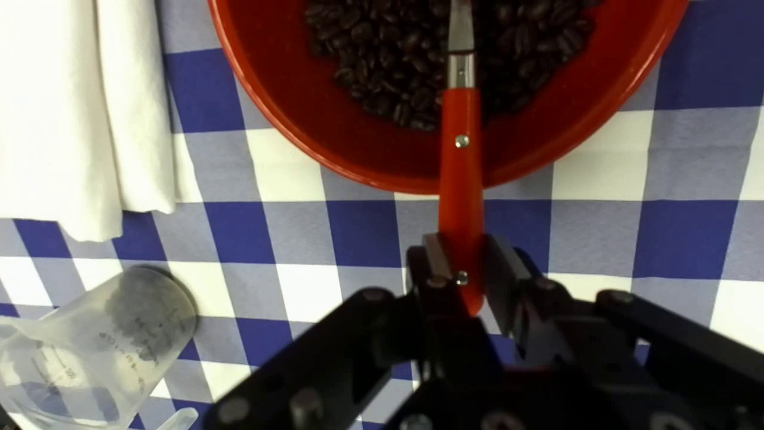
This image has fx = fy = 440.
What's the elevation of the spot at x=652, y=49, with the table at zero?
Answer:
5.7 cm
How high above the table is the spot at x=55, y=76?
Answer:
3.0 cm
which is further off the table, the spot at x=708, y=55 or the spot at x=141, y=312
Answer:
the spot at x=141, y=312
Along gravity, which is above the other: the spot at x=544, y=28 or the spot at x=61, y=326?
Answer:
the spot at x=61, y=326
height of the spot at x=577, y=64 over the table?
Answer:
2.9 cm
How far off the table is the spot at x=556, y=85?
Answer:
2.8 cm
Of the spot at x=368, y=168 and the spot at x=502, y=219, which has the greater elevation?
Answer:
the spot at x=368, y=168
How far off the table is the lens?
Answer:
21.8 cm
